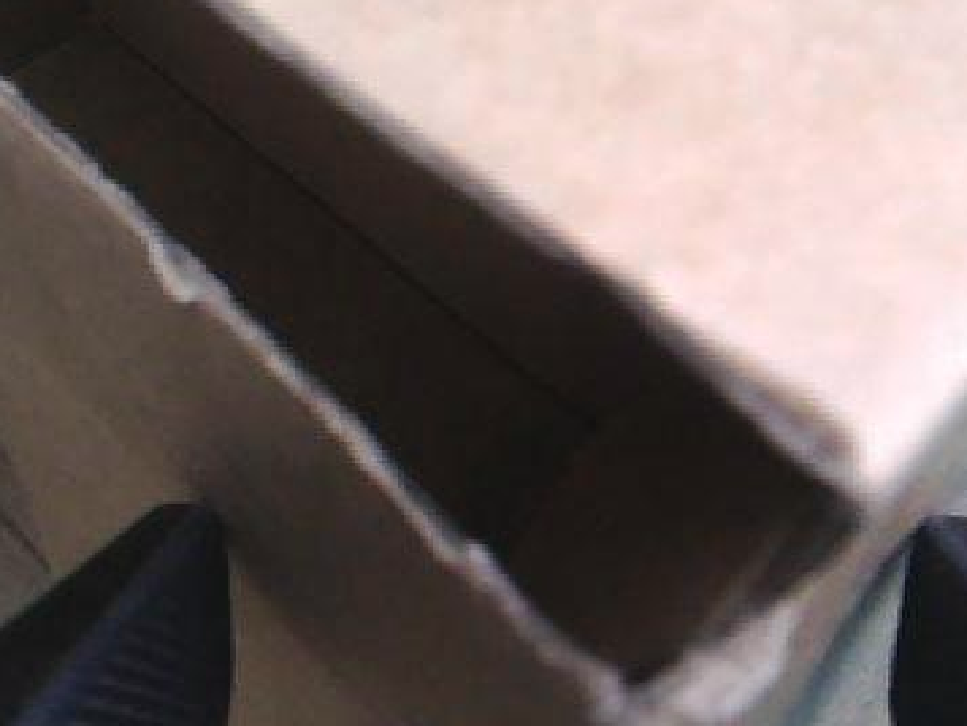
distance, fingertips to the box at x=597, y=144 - 4.8 cm.
